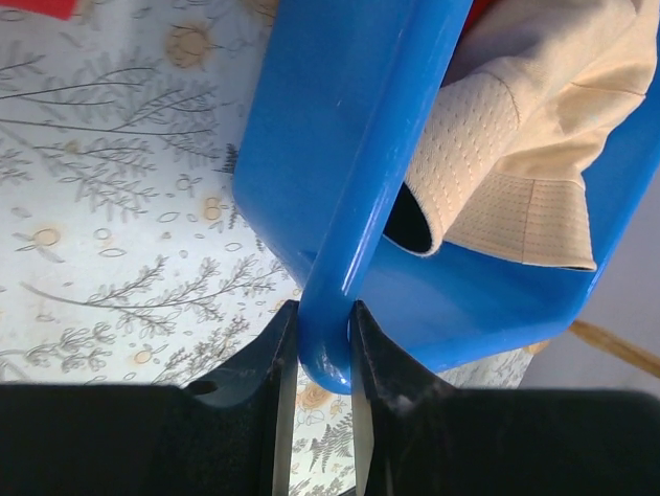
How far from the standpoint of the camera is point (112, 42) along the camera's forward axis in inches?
6.61

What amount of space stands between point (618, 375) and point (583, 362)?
0.06 meters

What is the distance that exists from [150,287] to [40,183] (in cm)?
7.4

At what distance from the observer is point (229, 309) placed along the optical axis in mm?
264

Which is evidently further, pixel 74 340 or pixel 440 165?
pixel 74 340

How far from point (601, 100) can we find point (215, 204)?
0.23 metres

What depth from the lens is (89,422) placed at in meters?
0.03

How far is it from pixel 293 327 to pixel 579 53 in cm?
19.3

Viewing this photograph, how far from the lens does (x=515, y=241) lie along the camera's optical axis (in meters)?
0.29

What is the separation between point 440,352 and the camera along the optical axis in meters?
0.20

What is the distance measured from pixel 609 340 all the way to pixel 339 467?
0.48 metres

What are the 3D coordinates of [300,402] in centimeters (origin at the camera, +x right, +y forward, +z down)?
(-2.6, 35.6, 13.6)

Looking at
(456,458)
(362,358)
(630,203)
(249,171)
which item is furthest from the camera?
(630,203)

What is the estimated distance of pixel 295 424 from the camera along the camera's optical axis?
0.322 ft

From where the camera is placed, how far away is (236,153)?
0.732 ft

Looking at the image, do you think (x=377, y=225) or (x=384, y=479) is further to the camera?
(x=377, y=225)

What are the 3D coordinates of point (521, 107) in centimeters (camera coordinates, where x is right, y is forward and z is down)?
(8.7, 18.4, -6.4)

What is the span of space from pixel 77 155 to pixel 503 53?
0.20 m

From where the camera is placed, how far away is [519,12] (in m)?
0.20

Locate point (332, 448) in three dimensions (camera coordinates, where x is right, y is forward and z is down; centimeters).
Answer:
(0.2, 42.5, 21.2)

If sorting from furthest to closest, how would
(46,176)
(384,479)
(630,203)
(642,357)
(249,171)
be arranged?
(642,357)
(630,203)
(249,171)
(46,176)
(384,479)

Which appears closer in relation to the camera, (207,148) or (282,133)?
(282,133)

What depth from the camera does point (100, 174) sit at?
7.27 inches
